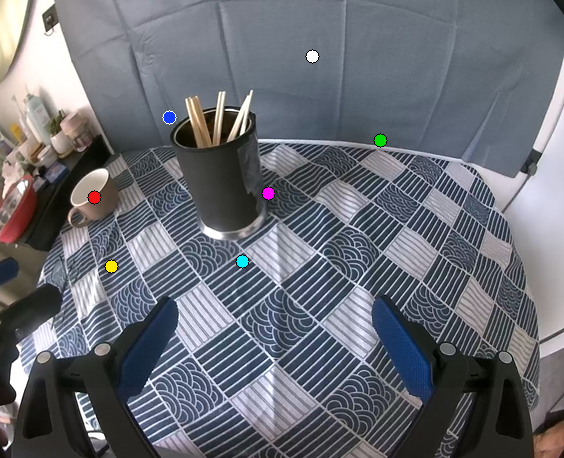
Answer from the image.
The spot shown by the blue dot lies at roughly 45.1 centimeters from the camera.
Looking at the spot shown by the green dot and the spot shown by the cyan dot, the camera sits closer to the spot shown by the cyan dot.
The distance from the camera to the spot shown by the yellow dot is 33.1 centimeters.
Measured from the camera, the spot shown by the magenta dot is 41.6 centimeters away.
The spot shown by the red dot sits 33.7 centimeters from the camera.
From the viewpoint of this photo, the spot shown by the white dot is 33.8 centimeters away.
